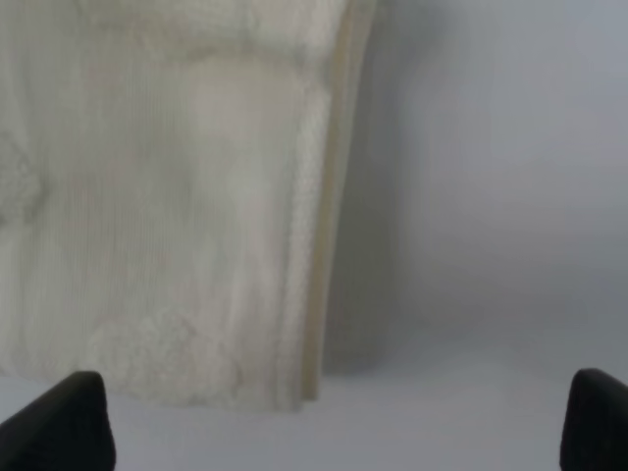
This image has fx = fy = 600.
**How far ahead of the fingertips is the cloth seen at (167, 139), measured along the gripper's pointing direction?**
Around 0.053 meters to go.

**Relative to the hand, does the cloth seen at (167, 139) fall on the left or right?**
Going by the photo, left.

